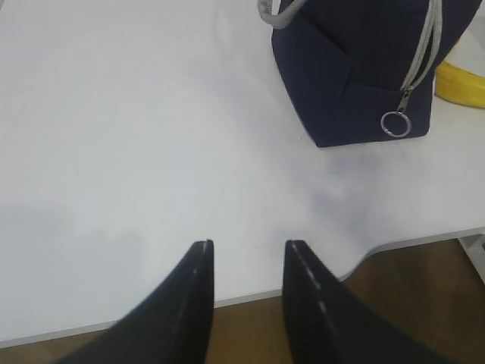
Quick sanity check: is the zipper at pixel (x=432, y=32) closer than 70 centimeters to the end effector tips? Answer yes or no.

yes

Say whether I should move up or down, in my camera's view, to point at the bag at pixel (x=358, y=61). Answer in a sentence.

To aim directly at the bag at pixel (x=358, y=61), the end effector must shift, in its own camera frame, up.

The grey strap at pixel (x=280, y=20) within 25 centimeters of the fingers' ends? Answer yes or no.

no

